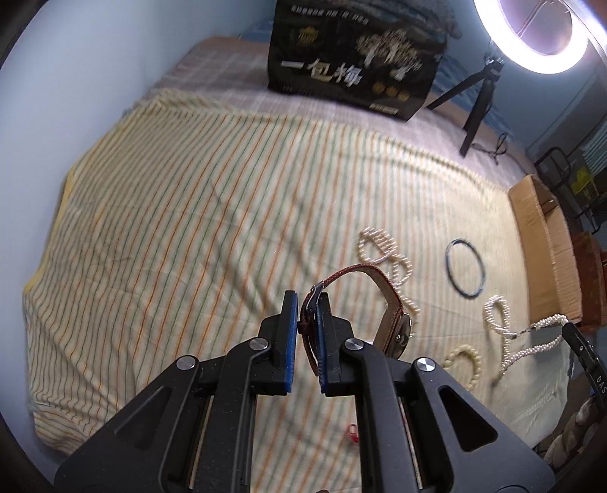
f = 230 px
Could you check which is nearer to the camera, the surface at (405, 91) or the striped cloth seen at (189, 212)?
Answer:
the striped cloth seen at (189, 212)
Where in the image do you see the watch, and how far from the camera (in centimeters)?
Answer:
(393, 310), 12.3cm
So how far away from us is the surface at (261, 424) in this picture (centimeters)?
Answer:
14.2cm
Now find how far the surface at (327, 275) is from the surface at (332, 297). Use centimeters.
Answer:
1.9cm
